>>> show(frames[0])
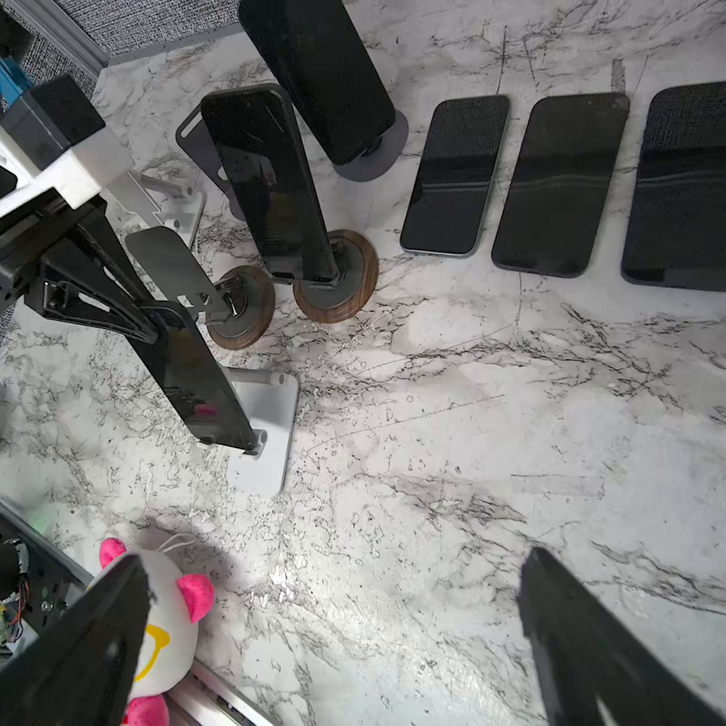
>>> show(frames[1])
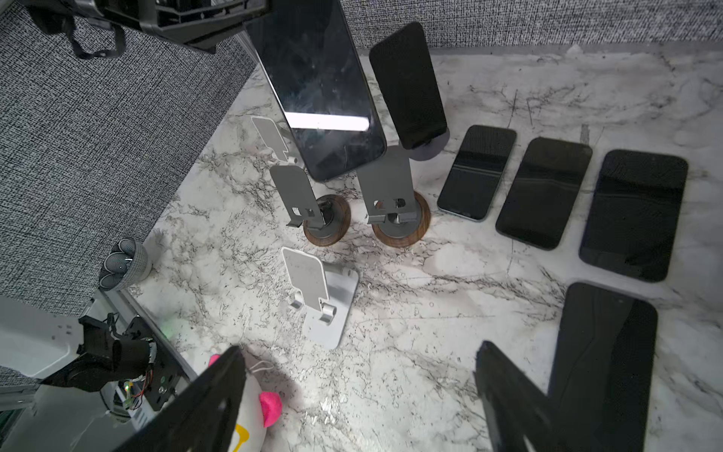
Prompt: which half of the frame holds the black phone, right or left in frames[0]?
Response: left

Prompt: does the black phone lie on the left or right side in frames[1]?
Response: right

